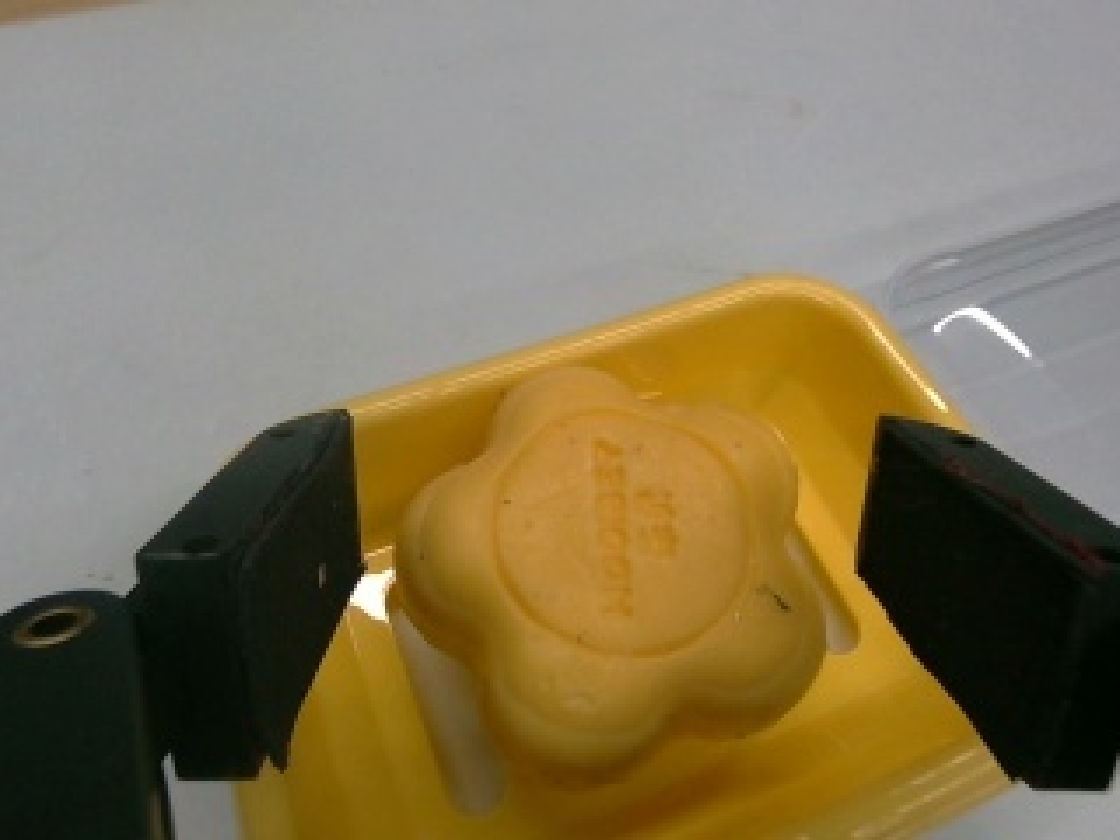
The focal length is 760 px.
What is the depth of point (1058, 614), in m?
0.07
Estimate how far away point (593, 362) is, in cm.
13.8
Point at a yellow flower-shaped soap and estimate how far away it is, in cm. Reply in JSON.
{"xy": [600, 575], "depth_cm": 10.4}
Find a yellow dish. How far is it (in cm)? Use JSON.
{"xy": [873, 792], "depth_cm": 10.0}
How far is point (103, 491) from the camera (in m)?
0.16
